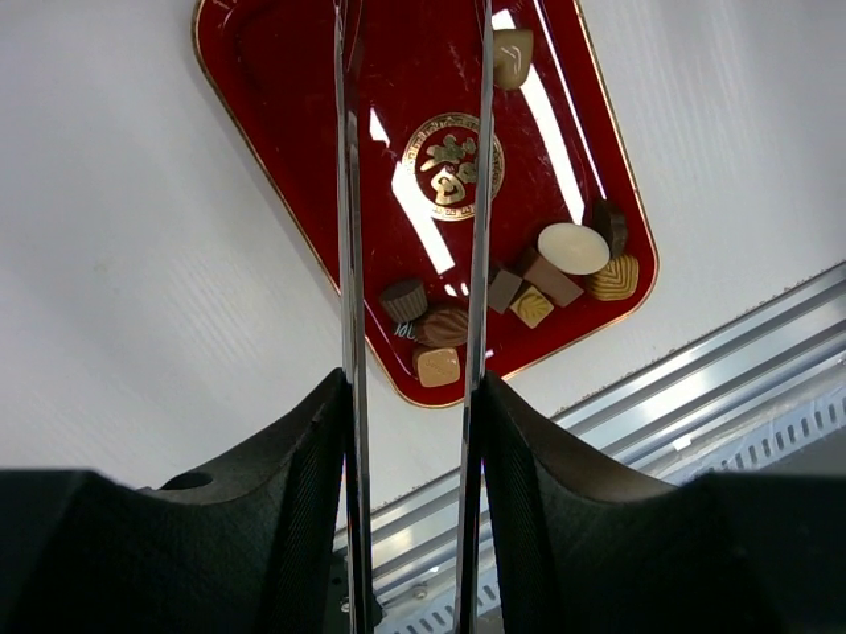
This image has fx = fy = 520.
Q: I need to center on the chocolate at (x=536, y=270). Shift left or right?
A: Right
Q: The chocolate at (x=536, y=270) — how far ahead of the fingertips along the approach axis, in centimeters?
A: 11.9 cm
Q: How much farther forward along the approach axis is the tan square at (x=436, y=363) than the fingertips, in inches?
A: 3.5 in
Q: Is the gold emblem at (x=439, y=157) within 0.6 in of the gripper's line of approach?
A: Nope
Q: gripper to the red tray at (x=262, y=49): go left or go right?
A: Left
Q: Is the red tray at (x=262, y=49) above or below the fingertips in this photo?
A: Above
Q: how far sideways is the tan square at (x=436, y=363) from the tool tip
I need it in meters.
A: Right: 0.011 m
